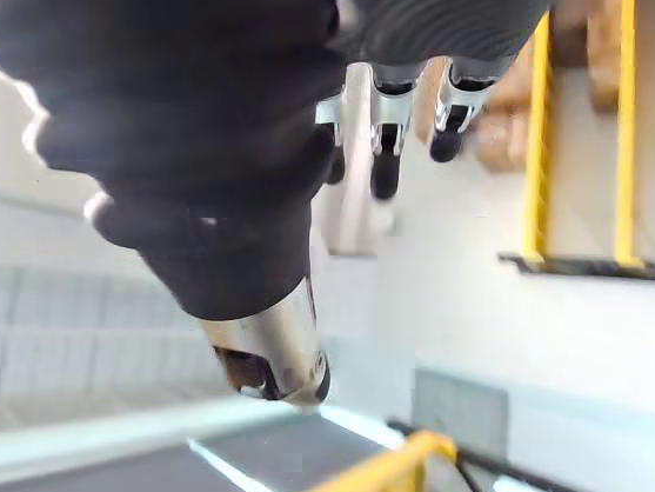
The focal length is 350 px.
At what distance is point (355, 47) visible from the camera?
6.7cm

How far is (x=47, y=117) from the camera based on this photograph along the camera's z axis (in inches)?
2.37

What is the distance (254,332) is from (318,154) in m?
0.122

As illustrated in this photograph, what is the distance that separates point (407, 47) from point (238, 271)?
0.068 m

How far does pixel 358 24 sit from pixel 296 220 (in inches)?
1.69

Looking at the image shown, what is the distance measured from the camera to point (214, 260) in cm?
8.9

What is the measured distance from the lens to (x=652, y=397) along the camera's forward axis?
1.430 metres

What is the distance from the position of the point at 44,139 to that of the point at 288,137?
0.138 ft

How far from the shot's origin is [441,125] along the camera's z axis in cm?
20.2

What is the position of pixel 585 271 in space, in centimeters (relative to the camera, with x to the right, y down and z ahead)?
(116.3, 11.5, 161.8)

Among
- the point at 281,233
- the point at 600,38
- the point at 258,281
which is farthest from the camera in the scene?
the point at 600,38

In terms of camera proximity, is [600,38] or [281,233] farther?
[600,38]

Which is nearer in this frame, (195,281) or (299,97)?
(299,97)

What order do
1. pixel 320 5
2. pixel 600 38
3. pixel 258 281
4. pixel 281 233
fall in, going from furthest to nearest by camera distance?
pixel 600 38, pixel 258 281, pixel 281 233, pixel 320 5

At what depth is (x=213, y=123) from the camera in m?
0.059

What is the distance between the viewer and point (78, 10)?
1.88 inches

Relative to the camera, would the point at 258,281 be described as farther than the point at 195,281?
Yes

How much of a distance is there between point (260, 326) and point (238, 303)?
3.5 centimetres

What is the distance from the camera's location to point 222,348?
0.186m

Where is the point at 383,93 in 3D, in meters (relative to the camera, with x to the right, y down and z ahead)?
(0.027, -0.073, 0.173)

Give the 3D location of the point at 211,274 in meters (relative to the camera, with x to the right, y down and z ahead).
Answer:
(-0.030, 0.008, 0.094)

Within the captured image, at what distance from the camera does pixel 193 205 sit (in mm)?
71
